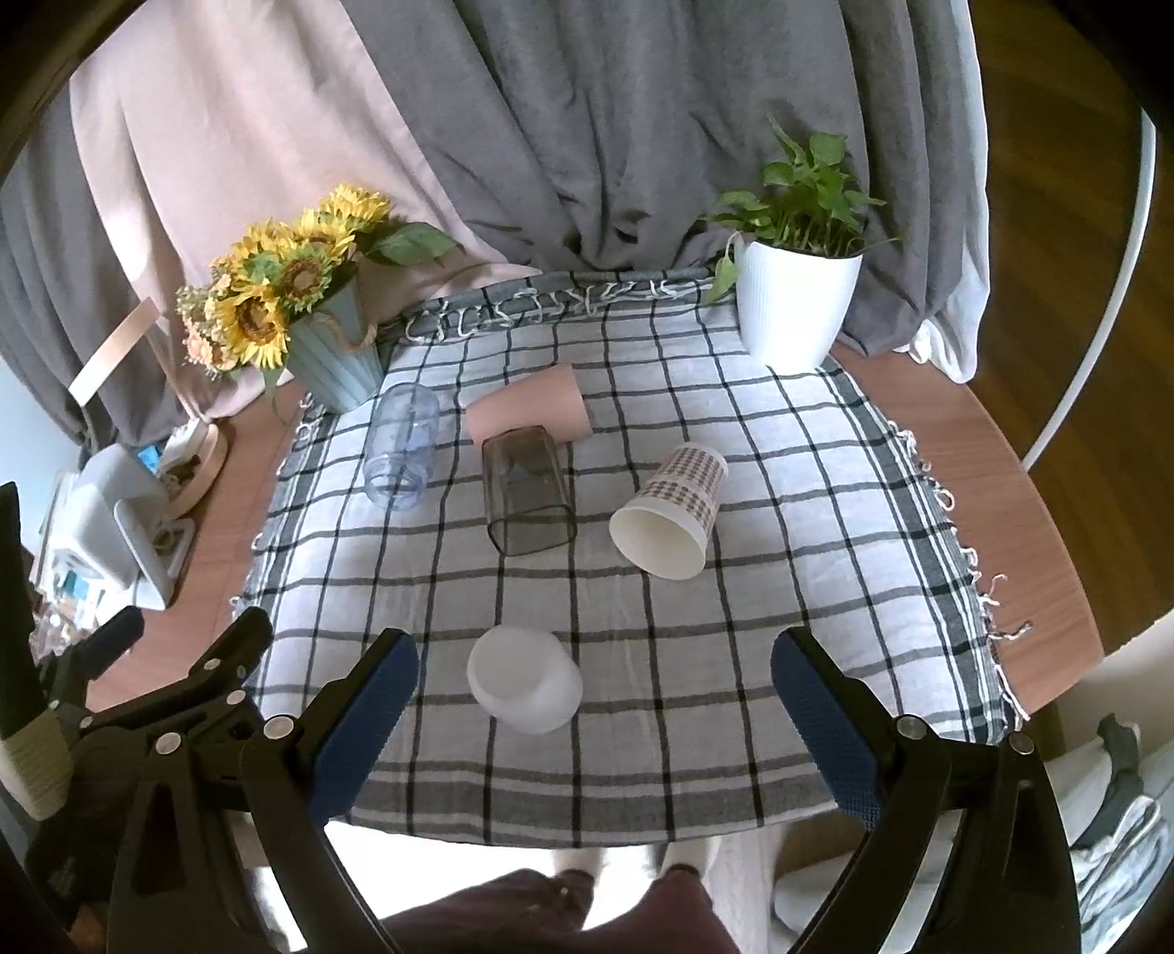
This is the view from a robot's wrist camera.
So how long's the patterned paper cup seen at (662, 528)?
Roughly 0.103 metres
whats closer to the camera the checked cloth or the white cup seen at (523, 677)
The white cup
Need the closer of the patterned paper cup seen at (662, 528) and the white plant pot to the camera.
The patterned paper cup
